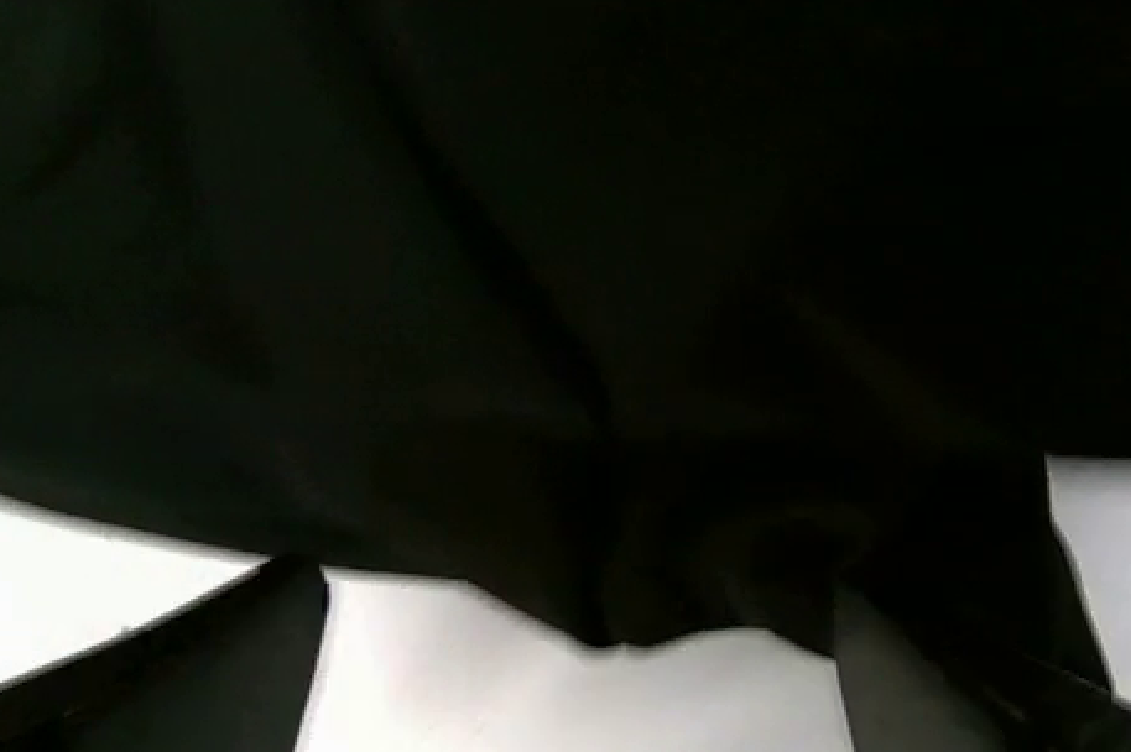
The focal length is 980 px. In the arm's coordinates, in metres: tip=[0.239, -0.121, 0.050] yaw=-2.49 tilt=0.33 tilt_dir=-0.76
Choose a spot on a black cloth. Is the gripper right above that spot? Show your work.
Black cloth: at (644, 253)
Spot straight below the gripper: (586, 491)
Error right in the picture ≈ 0.009 m
Error up in the picture ≈ 0.042 m
Picture right, in the arm's axes = (cos(yaw), sin(yaw)) = (cos(-2.49), sin(-2.49)) = (-0.795, -0.606)
Picture up, in the arm's axes = (-sin(yaw), cos(yaw)) = (0.606, -0.795)
Move = error right · picture right + error up · picture up = 0.009 · (-0.795, -0.606) + 0.042 · (0.606, -0.795) = (0.018, -0.039) m
New position = tip + move = (0.239, -0.121) + (0.018, -0.039) = (0.257, -0.160) m
Length of the move = √(0.018² + (-0.039)²) = 0.043 m
Lined up (within 0.02 m)? 0.043 ≥ 0.02, so no
